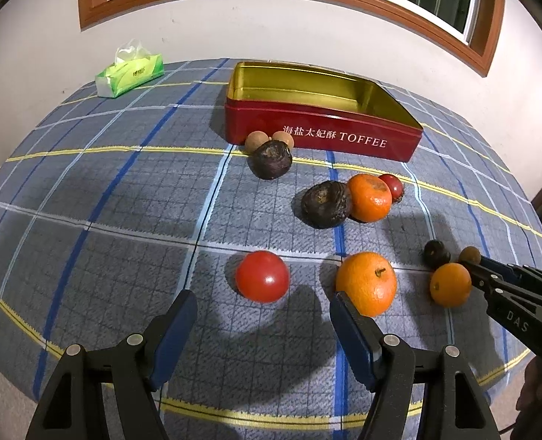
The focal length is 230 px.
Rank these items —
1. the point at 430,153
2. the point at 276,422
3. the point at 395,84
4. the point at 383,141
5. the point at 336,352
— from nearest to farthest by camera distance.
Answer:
the point at 276,422, the point at 336,352, the point at 383,141, the point at 430,153, the point at 395,84

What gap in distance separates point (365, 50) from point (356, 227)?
699 mm

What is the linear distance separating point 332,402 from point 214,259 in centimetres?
12.0

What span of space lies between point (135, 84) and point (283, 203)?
422 mm

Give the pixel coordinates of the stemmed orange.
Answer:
[366, 283]

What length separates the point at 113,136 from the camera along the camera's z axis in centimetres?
23.9

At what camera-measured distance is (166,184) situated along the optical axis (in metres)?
0.189

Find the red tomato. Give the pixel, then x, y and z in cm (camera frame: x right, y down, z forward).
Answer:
[262,277], at (-0.5, 3.1, 12.1)

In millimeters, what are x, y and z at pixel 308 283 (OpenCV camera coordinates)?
(25, 41, 145)

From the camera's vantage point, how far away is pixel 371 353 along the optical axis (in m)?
0.064

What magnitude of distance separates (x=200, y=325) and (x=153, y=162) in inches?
6.61

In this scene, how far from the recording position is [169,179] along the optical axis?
7.63 inches

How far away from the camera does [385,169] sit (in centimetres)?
23.3

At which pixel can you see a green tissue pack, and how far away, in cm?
[128,74], 31.9 cm

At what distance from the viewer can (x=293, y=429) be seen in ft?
0.284

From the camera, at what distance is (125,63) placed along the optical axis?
308 mm

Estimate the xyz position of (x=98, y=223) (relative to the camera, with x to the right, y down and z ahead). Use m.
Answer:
(-0.147, 0.001, 0.157)

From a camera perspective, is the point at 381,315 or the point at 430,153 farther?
the point at 430,153

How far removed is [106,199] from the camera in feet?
0.569

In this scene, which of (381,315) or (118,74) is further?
(118,74)
